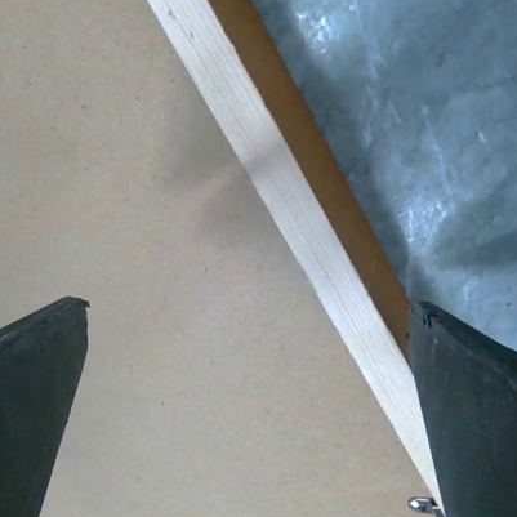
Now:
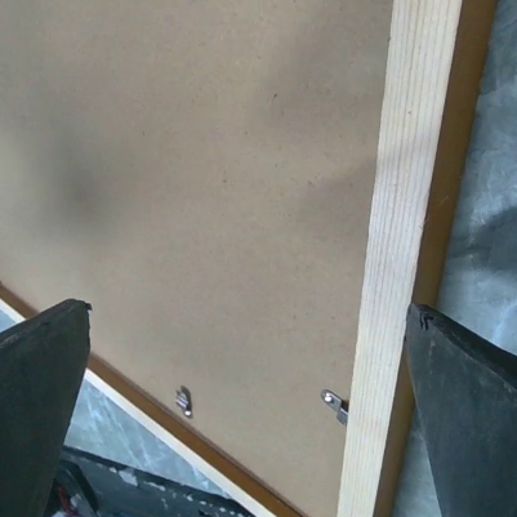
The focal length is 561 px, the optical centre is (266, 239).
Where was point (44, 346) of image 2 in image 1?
on the gripper
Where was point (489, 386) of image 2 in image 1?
on the gripper
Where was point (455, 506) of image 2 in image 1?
on the gripper
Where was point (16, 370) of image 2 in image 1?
on the gripper
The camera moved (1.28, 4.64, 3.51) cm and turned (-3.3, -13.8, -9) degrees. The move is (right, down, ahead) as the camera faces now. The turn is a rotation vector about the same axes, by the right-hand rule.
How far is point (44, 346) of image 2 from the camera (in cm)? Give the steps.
Same point in image 1: it moves with the camera, so can't triangulate
Estimated depth ≈ 11.7 cm
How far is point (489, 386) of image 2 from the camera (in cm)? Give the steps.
Same point in image 1: it moves with the camera, so can't triangulate
Estimated depth ≈ 9.1 cm
